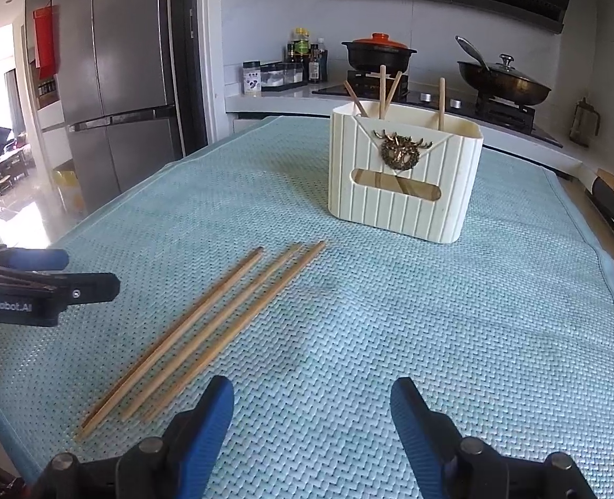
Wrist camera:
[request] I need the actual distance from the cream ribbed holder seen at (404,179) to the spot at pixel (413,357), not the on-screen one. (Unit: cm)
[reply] ~18.4 cm.
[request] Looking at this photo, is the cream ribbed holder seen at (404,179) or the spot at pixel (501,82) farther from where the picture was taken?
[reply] The spot at pixel (501,82).
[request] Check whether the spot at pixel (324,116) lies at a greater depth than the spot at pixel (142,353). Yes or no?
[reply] Yes.
